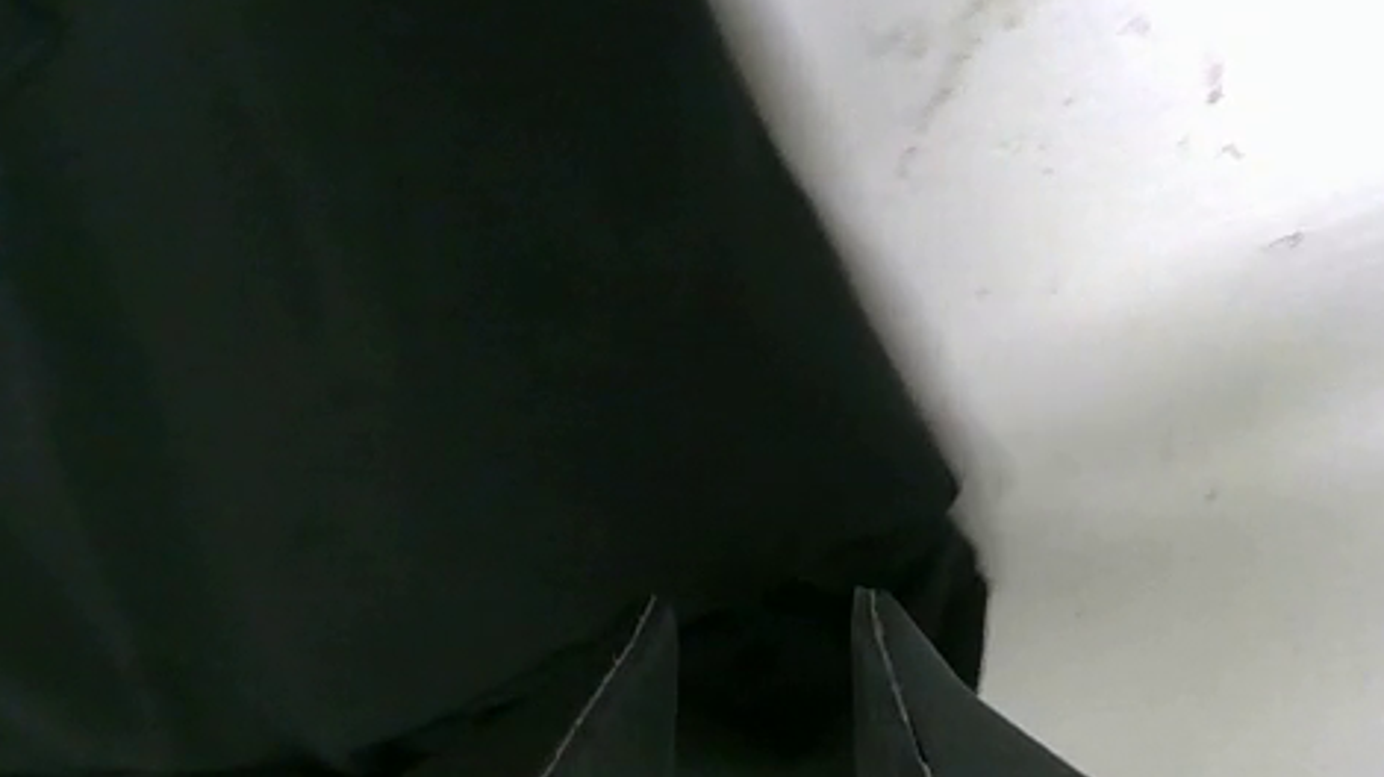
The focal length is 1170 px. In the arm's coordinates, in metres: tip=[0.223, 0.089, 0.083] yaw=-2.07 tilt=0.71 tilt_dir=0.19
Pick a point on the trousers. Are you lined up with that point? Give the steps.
Trousers: pixel (295, 284)
Where the gripper would land if lowered straight down: (944, 473)
Gap right in the image ≈ -0.127 m
Gap up in the image ≈ 0.028 m
Image right, in the arm's axes = (cos(yaw), sin(yaw)) = (cos(-2.07), sin(-2.07)) = (-0.479, -0.878)
Image up, in the arm's axes = (-sin(yaw), cos(yaw)) = (0.878, -0.479)
Move = gap right · image right + gap up · image up = -0.127 · (-0.479, -0.878) + 0.028 · (0.878, -0.479) = (0.085, 0.098) m
New position = tip + move = (0.223, 0.089) + (0.085, 0.098) = (0.308, 0.187) m
Length of the move = √(0.085² + 0.098²) = 0.130 m
Lined up (within 0.02 m)? 0.130 ≥ 0.02, so no
